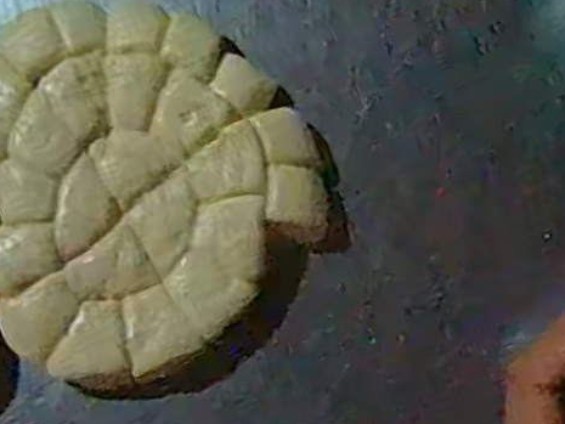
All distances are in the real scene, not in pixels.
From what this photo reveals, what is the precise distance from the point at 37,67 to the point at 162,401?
0.193 m

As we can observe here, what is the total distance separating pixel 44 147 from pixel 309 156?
0.143 m

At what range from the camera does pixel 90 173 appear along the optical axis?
44.9 cm

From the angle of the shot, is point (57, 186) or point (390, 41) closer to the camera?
point (57, 186)

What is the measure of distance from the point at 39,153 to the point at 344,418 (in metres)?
0.216

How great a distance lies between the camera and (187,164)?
451 mm

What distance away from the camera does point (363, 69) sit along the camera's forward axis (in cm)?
48.9

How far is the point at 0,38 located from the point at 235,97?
0.438ft

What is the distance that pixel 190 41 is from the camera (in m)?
0.467

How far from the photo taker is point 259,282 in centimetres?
44.6

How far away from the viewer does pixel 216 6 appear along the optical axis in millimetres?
486

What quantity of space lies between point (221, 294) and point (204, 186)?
0.190 ft

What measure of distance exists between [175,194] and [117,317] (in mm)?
71

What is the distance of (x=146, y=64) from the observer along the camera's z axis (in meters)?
0.453

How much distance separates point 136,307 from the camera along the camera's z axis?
44.0cm

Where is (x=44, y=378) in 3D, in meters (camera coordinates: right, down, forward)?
(-0.129, 0.090, 0.451)

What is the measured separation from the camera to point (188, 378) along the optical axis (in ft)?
1.448

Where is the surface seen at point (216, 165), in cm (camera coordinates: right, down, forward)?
(-3.6, -2.5, 44.9)

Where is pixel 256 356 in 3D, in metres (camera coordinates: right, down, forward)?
(-0.015, 0.077, 0.450)
